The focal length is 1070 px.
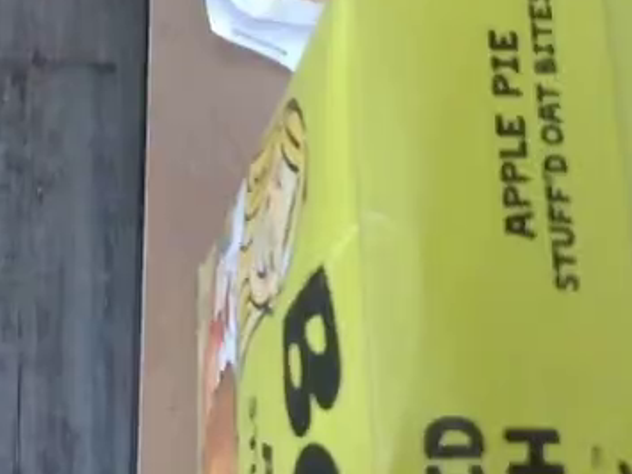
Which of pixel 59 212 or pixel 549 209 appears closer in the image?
pixel 549 209

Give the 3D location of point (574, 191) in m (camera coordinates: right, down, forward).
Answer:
(0.032, -0.006, 0.137)

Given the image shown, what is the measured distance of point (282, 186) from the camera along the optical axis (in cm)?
17.2

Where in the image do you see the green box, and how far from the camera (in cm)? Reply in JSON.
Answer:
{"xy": [508, 335], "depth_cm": 12.9}

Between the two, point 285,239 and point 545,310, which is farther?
point 285,239

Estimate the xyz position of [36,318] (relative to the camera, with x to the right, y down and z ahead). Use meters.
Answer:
(-0.262, 0.076, 0.989)

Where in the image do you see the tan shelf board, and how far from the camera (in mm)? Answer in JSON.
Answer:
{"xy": [184, 155], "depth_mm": 295}

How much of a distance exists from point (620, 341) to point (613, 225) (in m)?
0.015

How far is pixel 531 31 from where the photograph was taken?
0.469 feet

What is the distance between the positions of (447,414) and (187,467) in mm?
155

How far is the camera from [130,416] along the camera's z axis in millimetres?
976

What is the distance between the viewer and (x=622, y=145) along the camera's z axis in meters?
0.140

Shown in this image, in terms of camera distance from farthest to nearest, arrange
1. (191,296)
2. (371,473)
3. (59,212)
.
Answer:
(59,212), (191,296), (371,473)

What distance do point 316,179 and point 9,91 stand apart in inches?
38.19

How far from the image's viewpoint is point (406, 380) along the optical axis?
0.126m

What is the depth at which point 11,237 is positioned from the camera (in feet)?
3.316

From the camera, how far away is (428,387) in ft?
0.414

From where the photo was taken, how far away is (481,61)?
0.140 m

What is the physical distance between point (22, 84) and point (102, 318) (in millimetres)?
254
